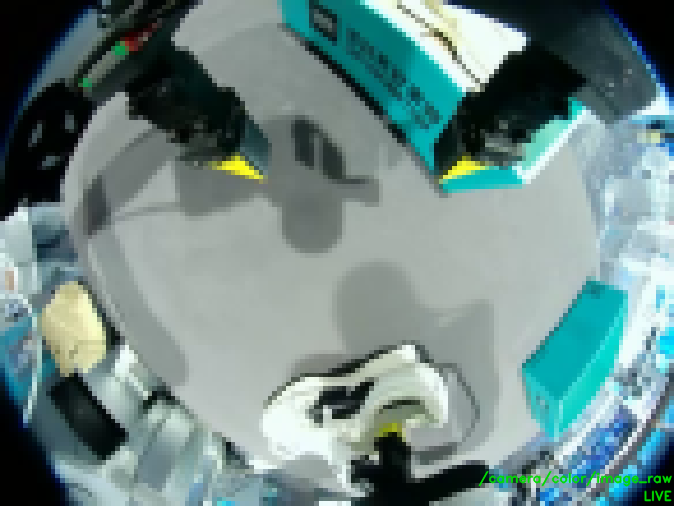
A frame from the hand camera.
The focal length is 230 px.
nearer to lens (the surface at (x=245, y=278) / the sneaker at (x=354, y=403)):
the sneaker at (x=354, y=403)
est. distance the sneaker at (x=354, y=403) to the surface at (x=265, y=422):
17 centimetres
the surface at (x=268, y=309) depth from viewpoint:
29 centimetres
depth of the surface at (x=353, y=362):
31 centimetres
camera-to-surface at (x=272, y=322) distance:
30 centimetres
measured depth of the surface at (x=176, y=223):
27 centimetres
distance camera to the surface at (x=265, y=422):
29 centimetres
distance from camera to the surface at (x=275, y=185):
27 centimetres
